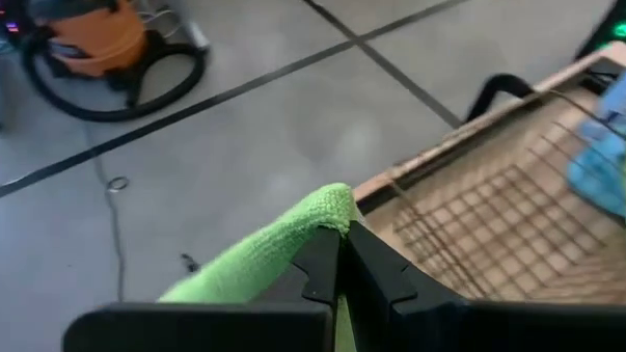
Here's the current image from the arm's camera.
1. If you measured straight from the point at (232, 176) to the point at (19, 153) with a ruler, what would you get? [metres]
~1.15 meters
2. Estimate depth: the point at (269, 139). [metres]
~1.72 meters
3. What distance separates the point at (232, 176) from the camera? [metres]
~1.59 meters
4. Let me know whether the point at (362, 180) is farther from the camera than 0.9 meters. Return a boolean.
True
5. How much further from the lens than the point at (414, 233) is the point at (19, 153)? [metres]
~1.25 meters
